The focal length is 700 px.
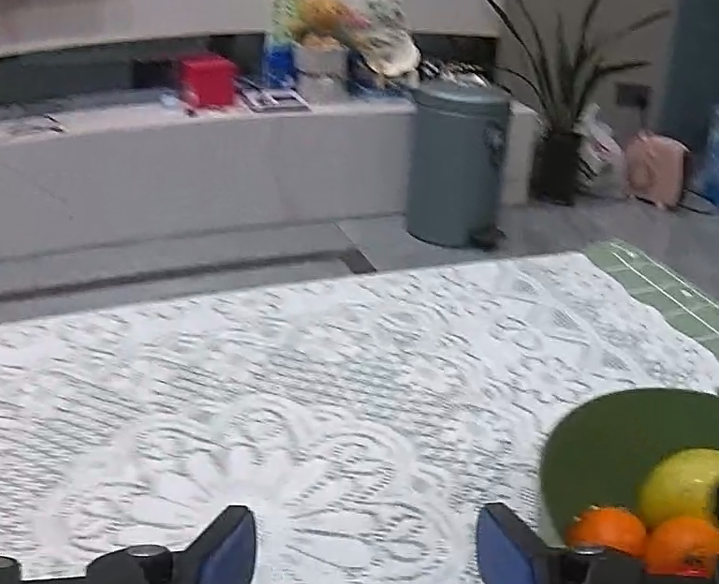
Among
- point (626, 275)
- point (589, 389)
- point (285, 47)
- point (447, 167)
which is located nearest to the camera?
point (589, 389)

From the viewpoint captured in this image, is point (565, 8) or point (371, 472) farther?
point (565, 8)

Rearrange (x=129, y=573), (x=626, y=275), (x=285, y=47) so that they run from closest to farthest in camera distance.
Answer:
(x=129, y=573)
(x=626, y=275)
(x=285, y=47)

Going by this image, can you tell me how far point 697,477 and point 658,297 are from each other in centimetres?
37.9

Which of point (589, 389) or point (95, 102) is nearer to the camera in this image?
point (589, 389)

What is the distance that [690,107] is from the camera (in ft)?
8.161

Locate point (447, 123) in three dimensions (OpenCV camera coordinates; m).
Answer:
(0.217, -0.421, 1.693)

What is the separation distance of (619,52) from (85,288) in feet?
6.318

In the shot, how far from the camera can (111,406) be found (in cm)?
48.0

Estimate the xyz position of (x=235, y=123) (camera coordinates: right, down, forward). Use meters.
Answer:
(-0.313, -0.431, 1.722)

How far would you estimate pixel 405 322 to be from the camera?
608 millimetres

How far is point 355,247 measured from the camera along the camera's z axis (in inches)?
71.29

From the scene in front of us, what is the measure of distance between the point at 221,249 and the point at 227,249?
1.4 cm

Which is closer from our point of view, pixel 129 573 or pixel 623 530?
pixel 129 573

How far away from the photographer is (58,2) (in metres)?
1.637

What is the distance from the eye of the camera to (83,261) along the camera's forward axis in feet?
5.462

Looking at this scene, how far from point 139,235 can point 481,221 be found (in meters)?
0.895

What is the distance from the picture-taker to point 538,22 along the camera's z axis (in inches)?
83.68

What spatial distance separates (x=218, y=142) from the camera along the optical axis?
5.663 feet

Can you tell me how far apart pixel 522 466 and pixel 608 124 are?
2261mm

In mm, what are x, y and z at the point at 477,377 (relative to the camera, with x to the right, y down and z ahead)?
(93, 66, 539)

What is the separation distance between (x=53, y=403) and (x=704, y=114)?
8.939ft

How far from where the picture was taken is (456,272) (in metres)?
0.704
